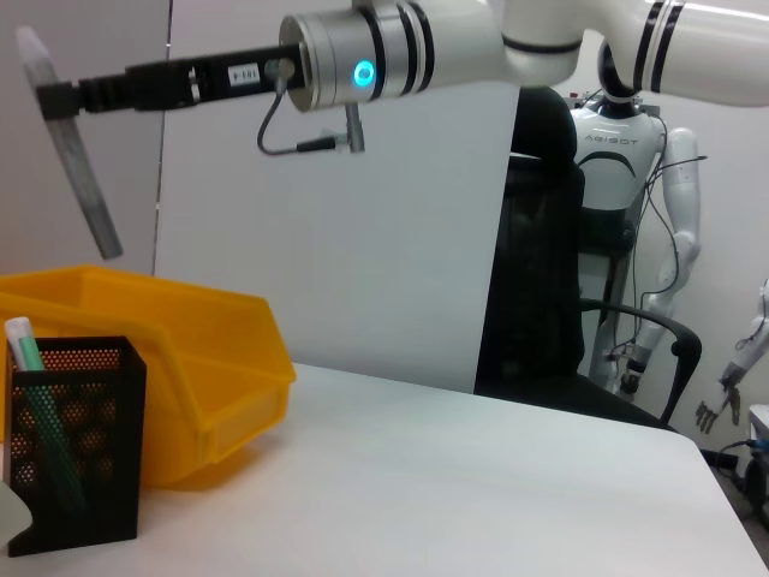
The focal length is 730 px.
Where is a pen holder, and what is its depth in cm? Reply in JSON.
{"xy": [72, 446], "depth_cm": 42.0}
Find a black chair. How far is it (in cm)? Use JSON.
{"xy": [541, 290], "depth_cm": 198.8}
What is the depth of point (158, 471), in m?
0.503
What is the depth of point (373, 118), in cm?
83.1
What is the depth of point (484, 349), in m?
2.013
